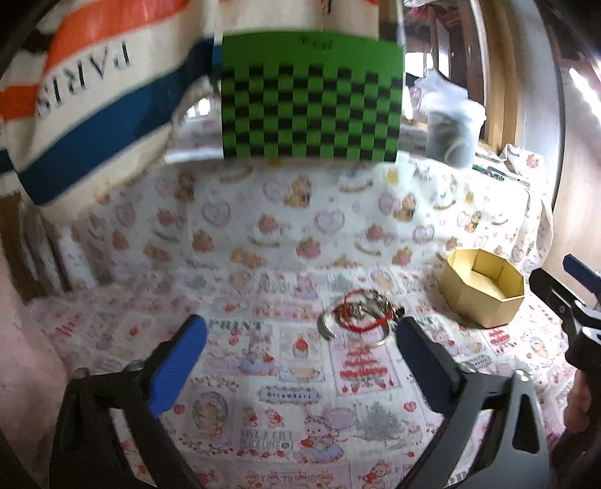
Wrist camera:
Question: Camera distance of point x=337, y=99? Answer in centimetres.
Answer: I'd estimate 17.4 cm.

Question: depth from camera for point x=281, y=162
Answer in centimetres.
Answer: Close to 22.5 cm.

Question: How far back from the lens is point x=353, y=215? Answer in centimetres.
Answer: The depth is 26.2 cm.

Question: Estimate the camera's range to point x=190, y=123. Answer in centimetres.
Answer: 29.4 cm or so.

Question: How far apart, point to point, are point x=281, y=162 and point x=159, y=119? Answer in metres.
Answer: The distance is about 0.150 m.

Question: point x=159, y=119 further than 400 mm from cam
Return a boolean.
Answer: False

